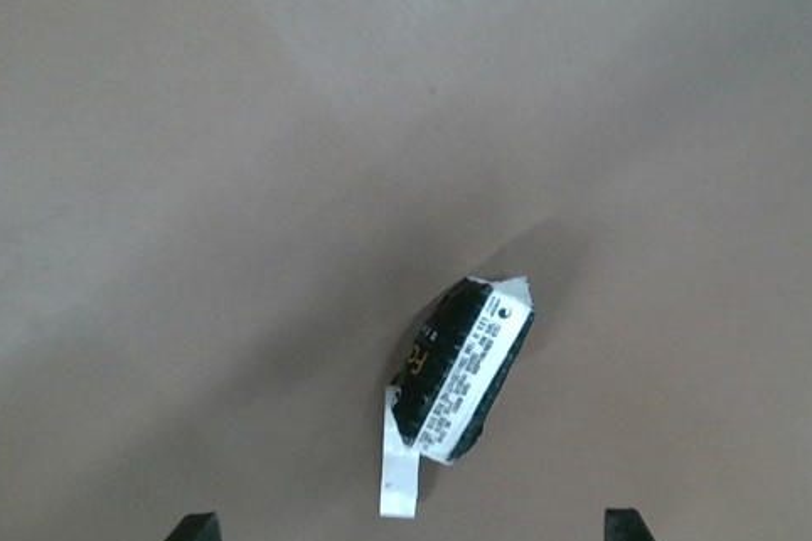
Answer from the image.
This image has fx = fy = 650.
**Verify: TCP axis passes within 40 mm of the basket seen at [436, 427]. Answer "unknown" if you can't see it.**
unknown

